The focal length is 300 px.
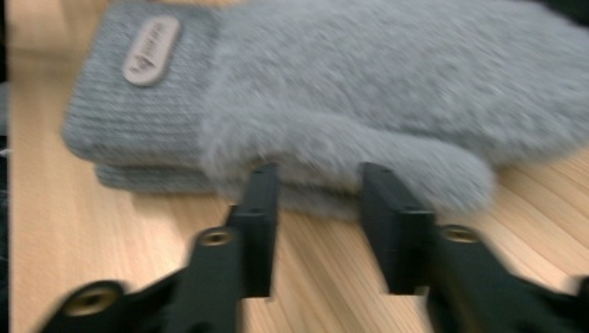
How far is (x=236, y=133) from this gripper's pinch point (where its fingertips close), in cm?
4.2

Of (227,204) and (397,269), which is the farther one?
(227,204)

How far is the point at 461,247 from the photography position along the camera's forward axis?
64mm

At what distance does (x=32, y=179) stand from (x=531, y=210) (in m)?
0.28

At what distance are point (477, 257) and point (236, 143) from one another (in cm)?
9.6

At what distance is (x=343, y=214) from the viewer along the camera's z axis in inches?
5.69

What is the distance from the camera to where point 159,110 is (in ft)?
0.49

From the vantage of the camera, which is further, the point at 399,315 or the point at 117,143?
the point at 117,143

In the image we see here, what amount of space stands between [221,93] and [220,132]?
24 millimetres

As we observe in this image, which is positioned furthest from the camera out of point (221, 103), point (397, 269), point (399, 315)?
point (221, 103)

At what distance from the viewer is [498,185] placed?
6.00 inches

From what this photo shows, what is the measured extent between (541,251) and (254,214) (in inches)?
5.32

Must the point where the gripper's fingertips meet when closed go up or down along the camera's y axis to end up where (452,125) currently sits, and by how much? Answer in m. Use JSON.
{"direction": "up", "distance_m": 0.023}

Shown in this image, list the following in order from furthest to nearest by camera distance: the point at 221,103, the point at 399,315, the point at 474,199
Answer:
the point at 221,103 → the point at 399,315 → the point at 474,199

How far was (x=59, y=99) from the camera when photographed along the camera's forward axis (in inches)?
9.01

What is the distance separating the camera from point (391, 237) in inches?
2.95

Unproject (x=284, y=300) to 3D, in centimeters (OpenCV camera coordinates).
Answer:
(-0.4, 5.8, 13.1)

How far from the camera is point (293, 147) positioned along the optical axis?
107mm

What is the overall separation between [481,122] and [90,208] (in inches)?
7.84

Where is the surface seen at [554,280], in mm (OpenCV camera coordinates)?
(109, 48, 125)

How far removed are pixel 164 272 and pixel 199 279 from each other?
100mm

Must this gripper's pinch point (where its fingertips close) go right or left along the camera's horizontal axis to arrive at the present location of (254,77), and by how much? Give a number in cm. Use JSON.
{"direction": "left", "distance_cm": 2.8}

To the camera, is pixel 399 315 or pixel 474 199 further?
pixel 399 315

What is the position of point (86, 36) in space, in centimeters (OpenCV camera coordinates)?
(-19.2, -12.0, 27.8)

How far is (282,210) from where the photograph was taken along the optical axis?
0.506 feet

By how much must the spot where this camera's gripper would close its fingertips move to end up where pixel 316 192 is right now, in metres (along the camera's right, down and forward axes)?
(0.001, 0.005, 0.027)

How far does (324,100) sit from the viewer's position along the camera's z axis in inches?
5.31
